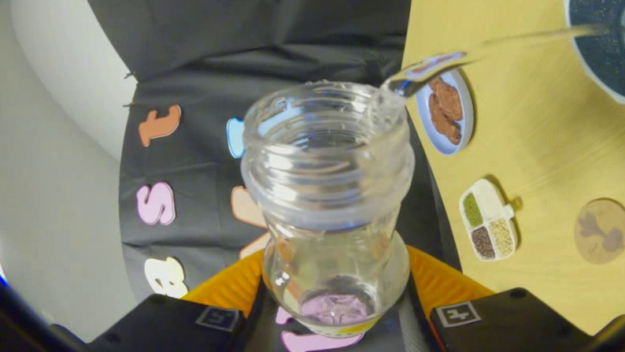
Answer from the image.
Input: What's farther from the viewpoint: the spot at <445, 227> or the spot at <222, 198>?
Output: The spot at <222, 198>
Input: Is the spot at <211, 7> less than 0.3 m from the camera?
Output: No
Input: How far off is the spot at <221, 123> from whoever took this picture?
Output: Roughly 0.934 m
